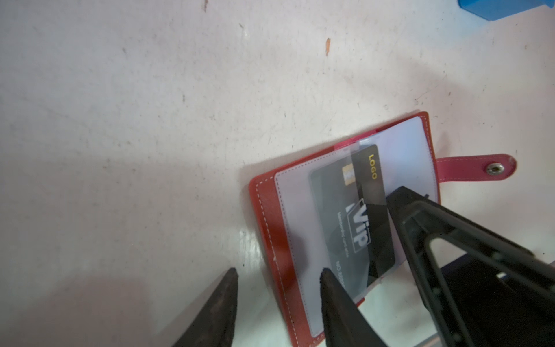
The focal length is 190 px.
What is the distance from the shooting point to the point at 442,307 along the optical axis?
83 mm

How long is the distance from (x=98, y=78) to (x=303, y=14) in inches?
3.90

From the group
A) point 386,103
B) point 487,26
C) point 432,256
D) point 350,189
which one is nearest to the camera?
point 432,256

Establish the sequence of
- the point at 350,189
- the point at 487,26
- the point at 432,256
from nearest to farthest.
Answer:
the point at 432,256 < the point at 350,189 < the point at 487,26

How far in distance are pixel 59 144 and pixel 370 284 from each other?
169mm

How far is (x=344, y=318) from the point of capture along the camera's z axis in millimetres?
64

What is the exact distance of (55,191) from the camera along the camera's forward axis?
0.067 metres

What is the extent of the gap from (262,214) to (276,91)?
0.059m

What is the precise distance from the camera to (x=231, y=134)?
0.302 feet

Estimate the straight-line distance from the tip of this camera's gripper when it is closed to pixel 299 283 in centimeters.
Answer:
1.6

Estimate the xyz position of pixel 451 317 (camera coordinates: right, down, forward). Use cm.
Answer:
(7.2, 5.8, 8.2)

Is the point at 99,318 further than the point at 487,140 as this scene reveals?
No

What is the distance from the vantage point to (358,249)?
122 mm

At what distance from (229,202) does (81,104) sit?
64 mm

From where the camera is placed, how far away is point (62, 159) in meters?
0.067

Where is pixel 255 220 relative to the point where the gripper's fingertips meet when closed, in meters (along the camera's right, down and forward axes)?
(-0.012, -0.027, 0.006)

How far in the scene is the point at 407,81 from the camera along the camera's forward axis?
14.9 cm

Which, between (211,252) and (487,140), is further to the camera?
(487,140)

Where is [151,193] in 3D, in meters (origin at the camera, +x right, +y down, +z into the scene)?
(-0.053, 0.009, 0.080)

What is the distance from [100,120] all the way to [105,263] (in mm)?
51

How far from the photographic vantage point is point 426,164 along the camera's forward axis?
151 mm

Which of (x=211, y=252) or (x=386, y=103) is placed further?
(x=386, y=103)

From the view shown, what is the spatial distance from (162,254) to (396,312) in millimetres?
182

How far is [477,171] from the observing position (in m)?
0.143

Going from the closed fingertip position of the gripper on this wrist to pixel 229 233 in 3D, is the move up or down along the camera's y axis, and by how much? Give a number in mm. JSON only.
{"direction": "up", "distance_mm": 22}

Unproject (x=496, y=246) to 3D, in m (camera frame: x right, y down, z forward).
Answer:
(0.085, 0.028, 0.076)

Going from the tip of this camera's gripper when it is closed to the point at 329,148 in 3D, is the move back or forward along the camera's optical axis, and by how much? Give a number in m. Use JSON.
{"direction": "forward", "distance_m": 0.020}
